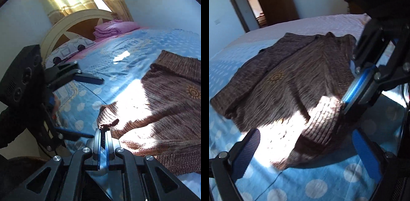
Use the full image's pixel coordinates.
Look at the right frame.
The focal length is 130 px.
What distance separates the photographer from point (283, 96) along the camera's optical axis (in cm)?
24.9

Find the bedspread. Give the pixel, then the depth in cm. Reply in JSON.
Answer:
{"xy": [298, 186], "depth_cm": 14.2}

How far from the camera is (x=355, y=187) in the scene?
0.126 meters

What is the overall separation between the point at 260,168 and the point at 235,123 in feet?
0.414

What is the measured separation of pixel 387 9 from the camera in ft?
0.243

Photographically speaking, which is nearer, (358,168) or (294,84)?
(358,168)

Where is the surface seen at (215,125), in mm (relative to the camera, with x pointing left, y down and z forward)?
(254, 73, 262)

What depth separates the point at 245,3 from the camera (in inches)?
109.65

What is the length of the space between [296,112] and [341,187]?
142 millimetres

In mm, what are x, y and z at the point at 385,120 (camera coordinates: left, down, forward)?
(-128, 35, 181)

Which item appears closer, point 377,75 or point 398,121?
point 377,75

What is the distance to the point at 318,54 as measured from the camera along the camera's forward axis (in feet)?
1.075

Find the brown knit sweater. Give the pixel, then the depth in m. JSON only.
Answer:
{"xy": [289, 78], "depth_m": 0.284}

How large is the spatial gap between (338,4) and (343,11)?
0.458 feet

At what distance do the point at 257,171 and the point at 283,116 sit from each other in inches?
4.19

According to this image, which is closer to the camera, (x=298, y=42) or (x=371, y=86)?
(x=371, y=86)

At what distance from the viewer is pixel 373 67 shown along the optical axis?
0.084 metres

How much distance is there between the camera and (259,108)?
249 mm

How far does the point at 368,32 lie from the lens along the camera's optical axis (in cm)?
10.9
